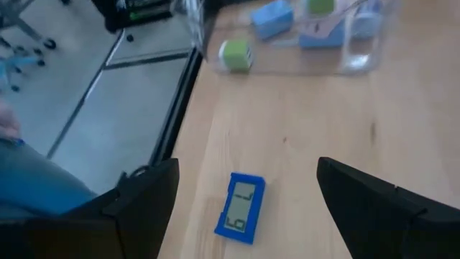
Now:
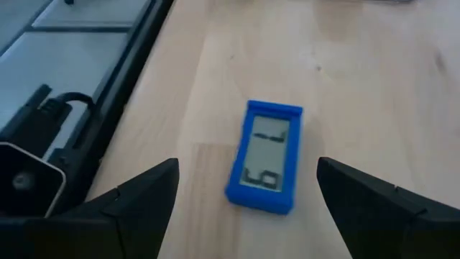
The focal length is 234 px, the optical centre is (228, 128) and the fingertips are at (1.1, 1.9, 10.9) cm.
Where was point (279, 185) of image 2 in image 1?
[244, 228]
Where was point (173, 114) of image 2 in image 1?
[193, 175]
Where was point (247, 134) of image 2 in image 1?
[230, 195]
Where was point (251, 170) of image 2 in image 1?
[230, 218]
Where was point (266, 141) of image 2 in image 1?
[240, 199]
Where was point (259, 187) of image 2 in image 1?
[234, 229]
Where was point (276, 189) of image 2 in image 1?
[242, 230]
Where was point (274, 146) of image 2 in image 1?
[244, 202]
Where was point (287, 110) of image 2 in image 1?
[254, 179]
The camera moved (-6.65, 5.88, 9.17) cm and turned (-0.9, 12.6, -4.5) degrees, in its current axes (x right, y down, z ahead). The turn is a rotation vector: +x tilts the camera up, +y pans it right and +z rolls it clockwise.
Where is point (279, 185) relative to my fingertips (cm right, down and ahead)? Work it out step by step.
In image 1: (244, 228)
Lens distortion: small
Corrected for the turn = (244, 228) rotated by (0.9, -12.6, 4.5) degrees = (184, 224)
Parallax in x = 184 − 279 = -95 px
Pixels from centre = 184 − 228 = -44 px
Depth = (focal length × move right − pixels from centre × move ahead) ÷ parallax = (234 × (-6.65) − (-44) × 9.17) ÷ (-95) = (-1556.1 − (-403.48)) ÷ (-95) = -1152.62 ÷ (-95) = 12.1 cm
Right of the camera = (x − centre x) × depth ÷ focal length = (279 − 228) × 12.1 ÷ 234 = 2.6 cm
Down from the camera = (y − centre y) × depth ÷ focal length = (185 − 128) × 12.1 ÷ 234 = 2.9 cm
From the fingertips = (right, down, depth) − fingertips = (2.6, 2.9, 12.1) − (1.1, 1.9, 10.9) = (1.5, 1.0, 1.2) cm
Is that point where the fingertips would close? maybe
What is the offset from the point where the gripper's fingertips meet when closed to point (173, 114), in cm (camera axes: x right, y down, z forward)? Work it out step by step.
In image 1: (193, 175)
Lens distortion: small
Corrected for the turn = (193, 175) rotated by (0.9, -12.6, 4.5) degrees = (134, 169)
Parallax in y = 169 − 114 = 55 px
Pixels from centre = 169 − 128 = 41 px
Depth = (focal length × move down − pixels from centre × move ahead) ÷ parallax = (234 × 5.88 − 41 × 9.17) ÷ 55 = (1375.92 − 375.97) ÷ 55 = 999.95 ÷ 55 = 18.2 cm
Right of the camera = (x − centre x) × depth ÷ focal length = (173 − 228) × 18.2 ÷ 234 = -4.3 cm
Down from the camera = (y − centre y) × depth ÷ focal length = (114 − 128) × 18.2 ÷ 234 = -1.1 cm
From the fingertips = (right, down, depth) − fingertips = (-4.3, -1.1, 18.2) − (1.1, 1.9, 10.9) = (-5.4, -3.0, 7.3) cm
Is that point where the fingertips would close? no
